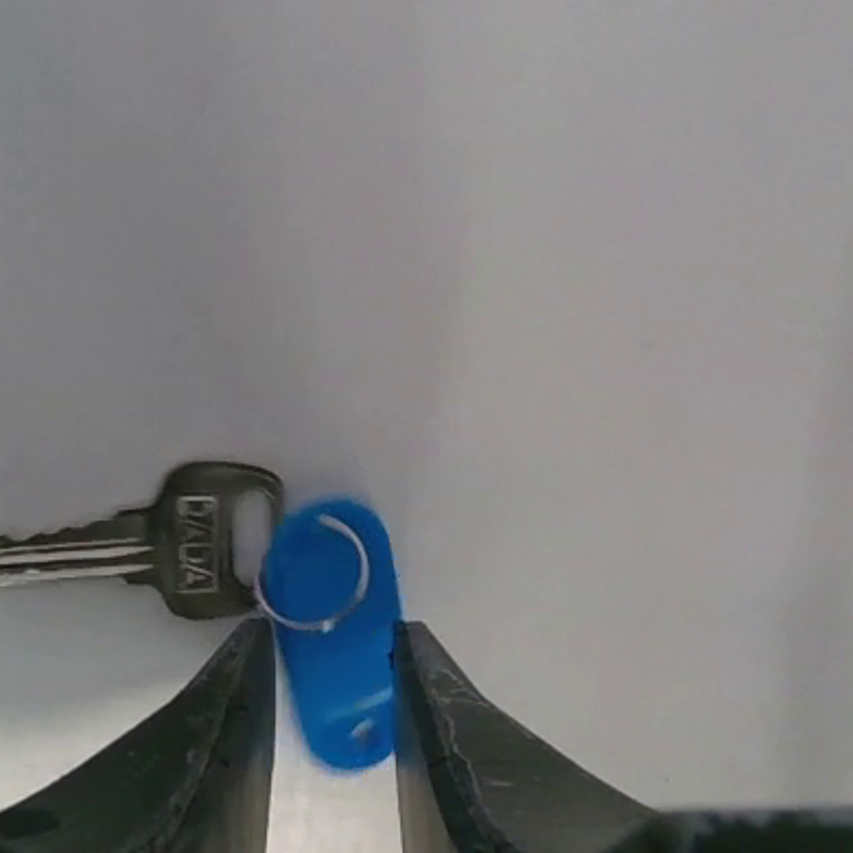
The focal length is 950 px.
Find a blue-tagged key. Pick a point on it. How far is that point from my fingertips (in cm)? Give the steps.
Where the fingertips would meet: pixel (331, 642), depth ~ 14.9 cm
Blue-tagged key: pixel (326, 591), depth ~ 15.1 cm
Ahead = object depth - fingertip depth = 15.1 - 14.9 = 0.2 cm
Right of the fingertips ~ -0.1 cm
Down from the fingertips ~ -0.8 cm
Distance = sqrt(ahead**2 + right**2 + down**2) = sqrt(0.2**2 + (-0.1)**2 + (-0.8)**2) = 0.8 cm
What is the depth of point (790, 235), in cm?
17.0
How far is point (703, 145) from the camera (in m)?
0.159
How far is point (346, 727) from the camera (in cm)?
15.5
